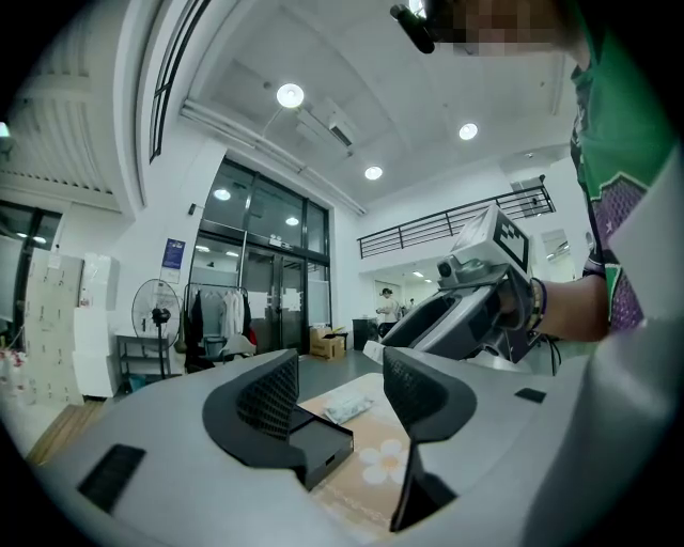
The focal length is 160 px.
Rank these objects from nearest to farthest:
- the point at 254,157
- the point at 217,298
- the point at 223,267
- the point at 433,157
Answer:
the point at 217,298
the point at 223,267
the point at 254,157
the point at 433,157

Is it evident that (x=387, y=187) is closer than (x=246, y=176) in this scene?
No

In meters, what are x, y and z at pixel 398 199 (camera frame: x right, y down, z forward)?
(2.101, -2.766, 5.662)

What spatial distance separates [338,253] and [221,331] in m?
3.775

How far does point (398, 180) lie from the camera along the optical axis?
535.3 centimetres

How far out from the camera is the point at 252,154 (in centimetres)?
313.9

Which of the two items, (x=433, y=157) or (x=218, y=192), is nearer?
(x=218, y=192)

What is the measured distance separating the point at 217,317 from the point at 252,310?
2.429 feet

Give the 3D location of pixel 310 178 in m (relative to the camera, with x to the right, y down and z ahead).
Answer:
(-0.960, -2.791, 4.409)

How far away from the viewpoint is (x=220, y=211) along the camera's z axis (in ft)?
9.304

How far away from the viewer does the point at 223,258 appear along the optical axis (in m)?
2.763

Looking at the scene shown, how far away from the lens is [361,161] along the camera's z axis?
15.325 ft

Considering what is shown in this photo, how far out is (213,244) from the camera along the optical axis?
8.590 feet

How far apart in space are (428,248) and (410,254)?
1.873 feet

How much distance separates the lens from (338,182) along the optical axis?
5.472 metres

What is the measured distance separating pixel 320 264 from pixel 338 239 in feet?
3.415

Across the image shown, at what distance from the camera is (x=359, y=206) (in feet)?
19.363
